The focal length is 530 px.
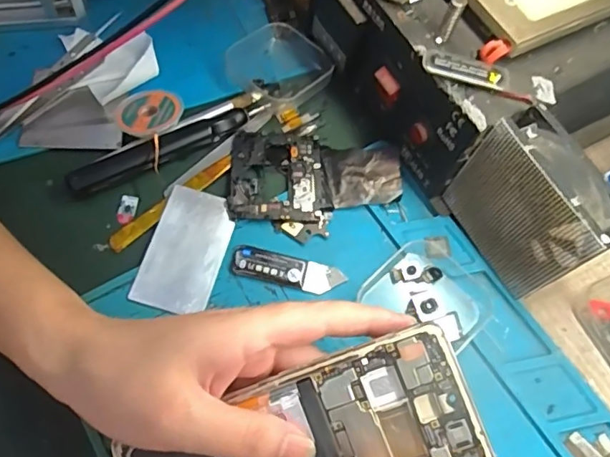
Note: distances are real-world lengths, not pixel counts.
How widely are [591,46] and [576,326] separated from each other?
163mm

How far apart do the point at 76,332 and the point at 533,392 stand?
0.808 feet

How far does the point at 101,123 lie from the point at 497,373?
0.294m

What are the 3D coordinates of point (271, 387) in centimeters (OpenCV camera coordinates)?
(-1.6, 7.3, 23.9)

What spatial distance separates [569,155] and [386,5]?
0.421ft

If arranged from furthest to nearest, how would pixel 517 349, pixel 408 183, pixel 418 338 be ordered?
1. pixel 408 183
2. pixel 517 349
3. pixel 418 338

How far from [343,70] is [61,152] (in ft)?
0.643

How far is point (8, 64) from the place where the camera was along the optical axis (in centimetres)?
37.0

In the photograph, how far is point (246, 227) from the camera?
33.0 cm

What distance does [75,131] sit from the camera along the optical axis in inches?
13.66

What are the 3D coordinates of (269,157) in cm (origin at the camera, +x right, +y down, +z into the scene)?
(-2.4, -4.7, 35.3)

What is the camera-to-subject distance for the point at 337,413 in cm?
23.9

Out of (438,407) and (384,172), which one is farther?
(384,172)

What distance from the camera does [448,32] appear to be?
0.958 ft

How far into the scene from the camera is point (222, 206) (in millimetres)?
333

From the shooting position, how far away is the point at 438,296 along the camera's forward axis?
0.315 meters

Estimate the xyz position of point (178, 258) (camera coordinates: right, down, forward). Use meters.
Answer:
(-0.078, 0.018, 0.317)

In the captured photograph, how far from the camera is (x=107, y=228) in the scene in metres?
0.323

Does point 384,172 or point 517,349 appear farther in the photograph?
point 384,172

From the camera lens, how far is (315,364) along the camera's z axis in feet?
0.786

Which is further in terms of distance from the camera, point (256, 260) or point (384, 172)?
point (384, 172)

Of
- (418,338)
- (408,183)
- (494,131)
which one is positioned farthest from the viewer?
(408,183)

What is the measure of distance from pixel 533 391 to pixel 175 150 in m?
0.259
